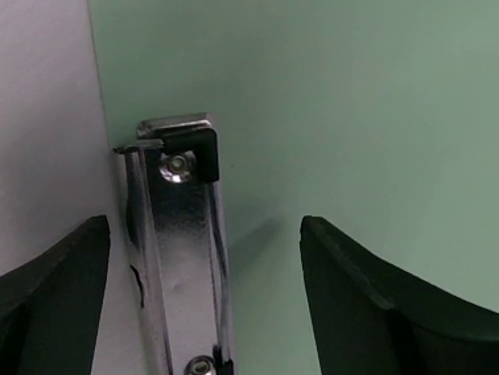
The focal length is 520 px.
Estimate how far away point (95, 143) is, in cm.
14.5
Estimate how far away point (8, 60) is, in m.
0.133
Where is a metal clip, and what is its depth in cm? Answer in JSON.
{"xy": [169, 167], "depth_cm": 13.7}
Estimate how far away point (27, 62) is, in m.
0.134
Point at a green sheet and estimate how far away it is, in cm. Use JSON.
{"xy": [401, 44], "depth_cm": 15.7}
